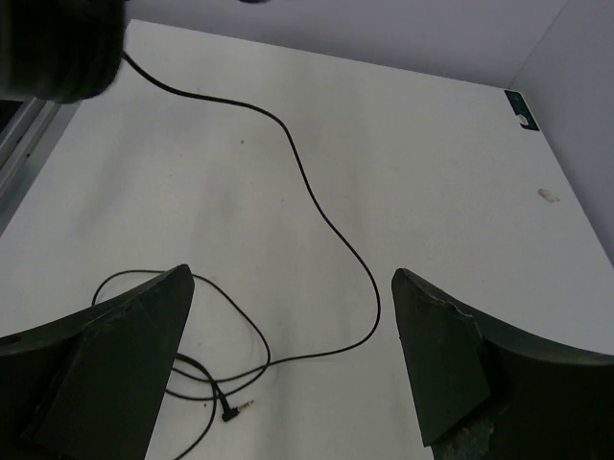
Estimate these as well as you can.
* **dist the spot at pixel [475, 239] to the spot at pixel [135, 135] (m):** 0.435
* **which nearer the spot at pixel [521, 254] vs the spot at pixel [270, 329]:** spot at pixel [270, 329]
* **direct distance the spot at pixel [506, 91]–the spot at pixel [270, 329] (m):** 0.637
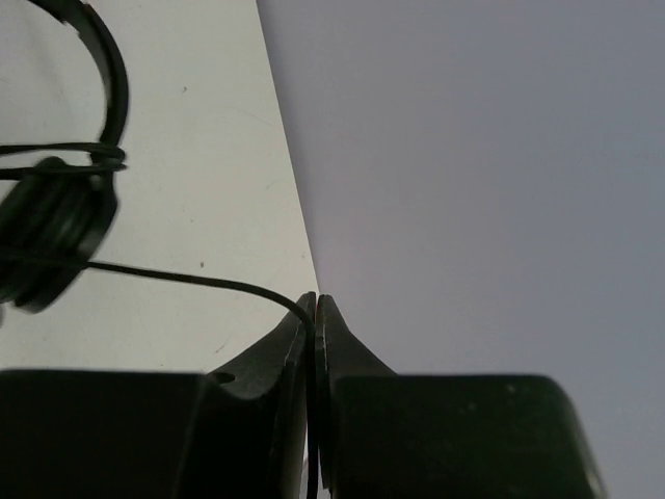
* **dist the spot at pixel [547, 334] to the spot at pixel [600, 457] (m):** 0.201
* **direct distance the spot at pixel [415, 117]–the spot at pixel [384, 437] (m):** 0.538
